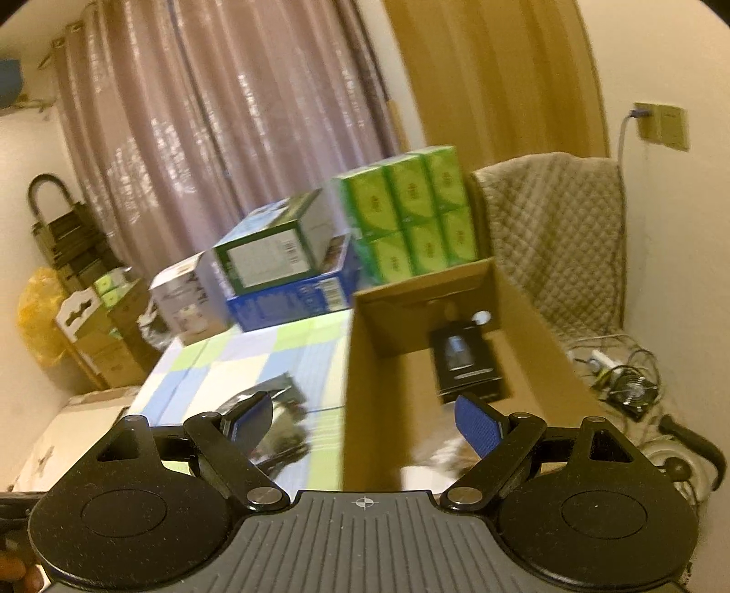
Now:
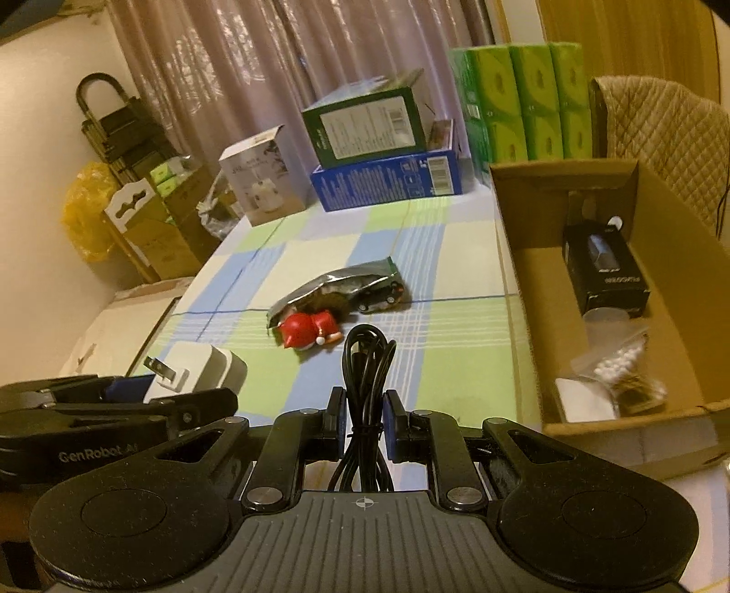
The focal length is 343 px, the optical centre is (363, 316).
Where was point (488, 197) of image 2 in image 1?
hidden
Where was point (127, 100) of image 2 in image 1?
[73, 205]
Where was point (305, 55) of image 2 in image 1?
[230, 168]
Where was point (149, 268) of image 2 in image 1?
[99, 376]
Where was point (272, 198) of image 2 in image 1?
[197, 321]
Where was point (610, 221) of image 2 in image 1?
[474, 317]
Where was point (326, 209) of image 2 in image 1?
[244, 329]
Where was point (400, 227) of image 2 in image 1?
[301, 345]
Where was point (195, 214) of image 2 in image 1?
[136, 327]
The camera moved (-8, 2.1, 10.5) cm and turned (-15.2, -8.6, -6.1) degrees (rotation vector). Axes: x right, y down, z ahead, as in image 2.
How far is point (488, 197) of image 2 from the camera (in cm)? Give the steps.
Match in image 1: hidden, so can't triangulate
Depth by eye ≈ 55.3 cm
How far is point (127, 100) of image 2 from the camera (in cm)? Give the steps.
Match in image 1: (73, 205)
Lens distortion: too large to triangulate
Depth by eye ≈ 139.4 cm
